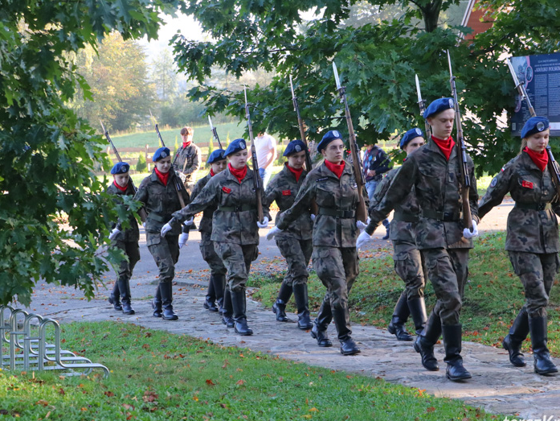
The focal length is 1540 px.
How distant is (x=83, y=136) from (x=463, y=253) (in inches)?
197

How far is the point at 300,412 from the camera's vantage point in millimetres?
11170

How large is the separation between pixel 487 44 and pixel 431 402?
8.86m

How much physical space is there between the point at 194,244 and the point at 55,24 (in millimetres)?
29942

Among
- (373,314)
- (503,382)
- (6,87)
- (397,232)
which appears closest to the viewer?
(6,87)

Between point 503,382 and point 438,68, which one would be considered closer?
point 503,382

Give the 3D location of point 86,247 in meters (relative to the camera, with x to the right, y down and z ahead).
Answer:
(-1.43, 0.27, 11.36)

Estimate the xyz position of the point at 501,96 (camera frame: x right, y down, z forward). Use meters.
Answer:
(2.68, -1.38, 18.63)

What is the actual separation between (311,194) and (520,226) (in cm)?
331

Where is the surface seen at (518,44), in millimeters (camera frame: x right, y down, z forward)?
(3099, -2150, 20004)

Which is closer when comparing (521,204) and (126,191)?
(521,204)

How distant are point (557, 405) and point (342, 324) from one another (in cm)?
487

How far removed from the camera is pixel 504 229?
121 ft

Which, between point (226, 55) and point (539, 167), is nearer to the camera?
point (539, 167)

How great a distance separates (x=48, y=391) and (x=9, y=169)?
2.12 meters

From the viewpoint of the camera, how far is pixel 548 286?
14363 mm

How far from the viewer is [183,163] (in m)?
31.2

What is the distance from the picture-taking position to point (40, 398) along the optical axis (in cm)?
1098

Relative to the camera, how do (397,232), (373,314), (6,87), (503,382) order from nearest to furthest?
1. (6,87)
2. (503,382)
3. (397,232)
4. (373,314)

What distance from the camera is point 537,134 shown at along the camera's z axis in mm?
14170

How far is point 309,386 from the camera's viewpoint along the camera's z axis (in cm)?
1275

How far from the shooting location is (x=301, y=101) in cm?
2115

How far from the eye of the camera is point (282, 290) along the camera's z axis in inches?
815
